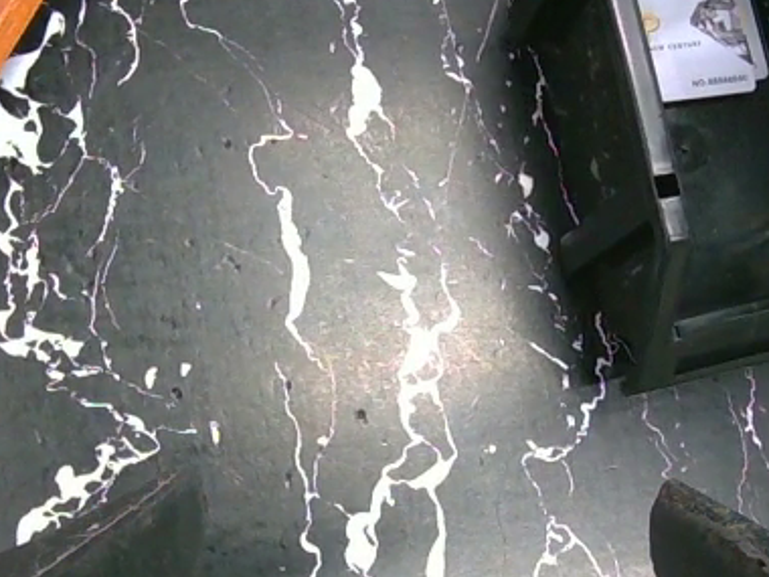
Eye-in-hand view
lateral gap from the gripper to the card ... 10.6cm to the right
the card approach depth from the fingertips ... 24.2cm
